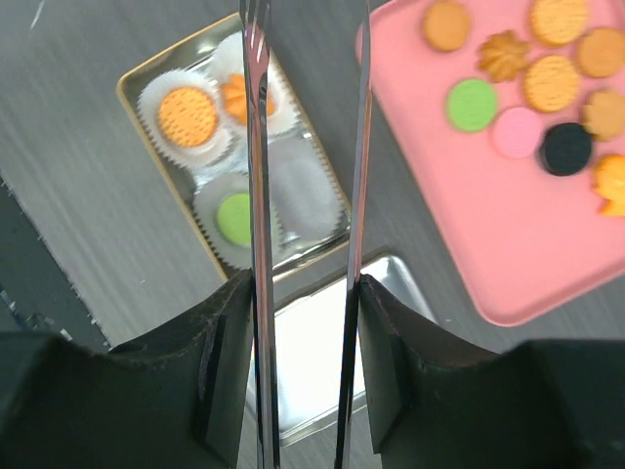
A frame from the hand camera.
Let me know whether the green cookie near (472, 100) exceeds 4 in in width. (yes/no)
No.
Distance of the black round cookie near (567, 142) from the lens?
12.9 in.
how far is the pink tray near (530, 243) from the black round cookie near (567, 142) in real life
3.7 in.
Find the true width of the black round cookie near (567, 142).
1.7 in.
